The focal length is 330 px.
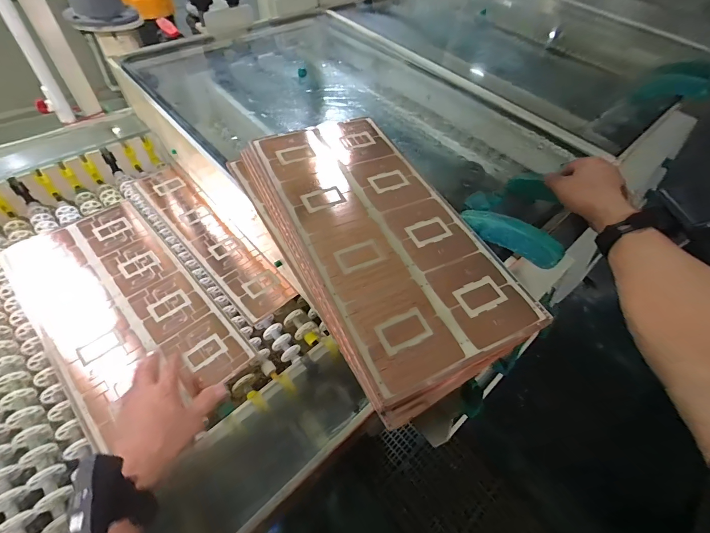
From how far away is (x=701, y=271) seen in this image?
0.337 meters

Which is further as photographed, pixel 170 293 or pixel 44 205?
pixel 44 205

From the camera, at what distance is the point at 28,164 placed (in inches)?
28.97

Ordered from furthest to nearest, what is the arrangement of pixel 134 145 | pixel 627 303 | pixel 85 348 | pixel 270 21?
pixel 270 21, pixel 134 145, pixel 85 348, pixel 627 303

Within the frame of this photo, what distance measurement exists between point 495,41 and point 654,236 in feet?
3.821

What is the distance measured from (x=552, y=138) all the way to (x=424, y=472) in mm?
1276

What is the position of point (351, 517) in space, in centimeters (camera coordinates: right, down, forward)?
(-1.3, 93.8, 124.8)

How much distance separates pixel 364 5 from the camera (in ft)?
3.743

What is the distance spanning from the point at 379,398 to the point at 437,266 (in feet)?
0.659

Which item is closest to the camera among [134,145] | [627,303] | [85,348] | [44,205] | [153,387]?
[627,303]

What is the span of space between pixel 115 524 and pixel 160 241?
51.5cm

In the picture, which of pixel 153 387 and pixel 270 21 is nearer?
pixel 153 387

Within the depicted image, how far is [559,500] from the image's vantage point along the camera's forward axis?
1401 mm

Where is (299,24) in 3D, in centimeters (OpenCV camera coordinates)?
(-16.7, -72.7, 100.8)

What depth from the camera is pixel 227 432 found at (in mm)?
454

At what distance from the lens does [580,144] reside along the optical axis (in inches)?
28.26

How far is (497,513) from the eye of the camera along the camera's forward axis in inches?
51.31

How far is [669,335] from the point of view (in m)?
0.333

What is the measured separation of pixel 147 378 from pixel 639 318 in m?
0.605

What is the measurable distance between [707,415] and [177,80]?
1128 millimetres

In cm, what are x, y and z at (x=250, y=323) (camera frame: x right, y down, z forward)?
(-19.0, 10.4, 60.8)

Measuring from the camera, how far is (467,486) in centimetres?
133.5

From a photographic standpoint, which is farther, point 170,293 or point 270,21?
point 270,21
